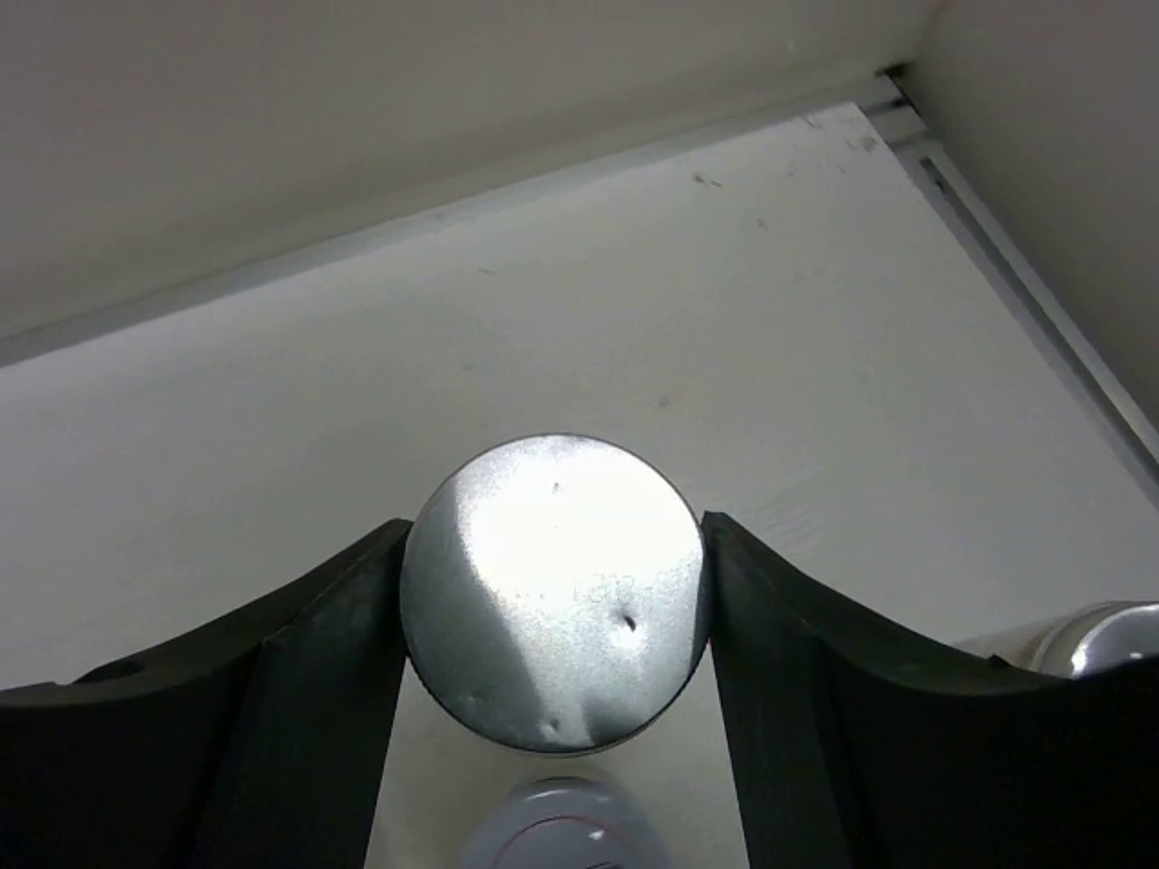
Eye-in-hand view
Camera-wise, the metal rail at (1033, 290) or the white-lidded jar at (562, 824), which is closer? the white-lidded jar
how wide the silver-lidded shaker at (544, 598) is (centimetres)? about 5.3 centimetres
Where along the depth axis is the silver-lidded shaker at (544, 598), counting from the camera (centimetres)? about 12.2 centimetres
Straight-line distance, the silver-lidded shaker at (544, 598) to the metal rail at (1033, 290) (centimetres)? about 37.3 centimetres
